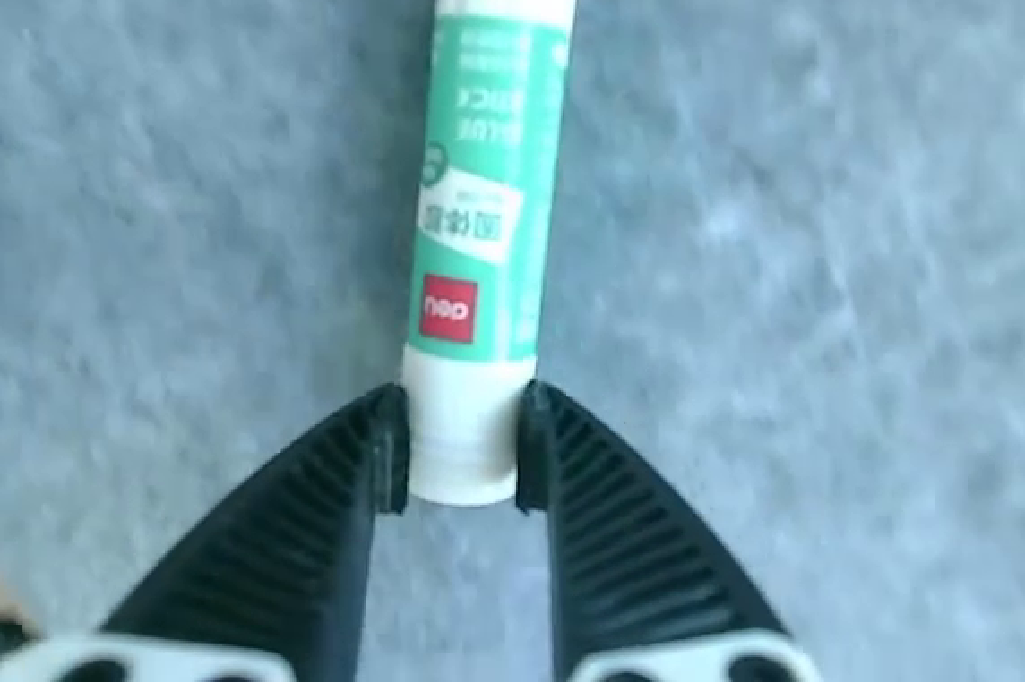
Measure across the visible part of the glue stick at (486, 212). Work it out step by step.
True size ≈ 1.9 cm
Edges: (417, 206), (549, 219)
Size in pixels = √((549 − 417)² + (219 − 206)²) = 133 px
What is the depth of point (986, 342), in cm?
13.5
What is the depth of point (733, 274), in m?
0.133
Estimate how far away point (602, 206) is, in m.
0.131
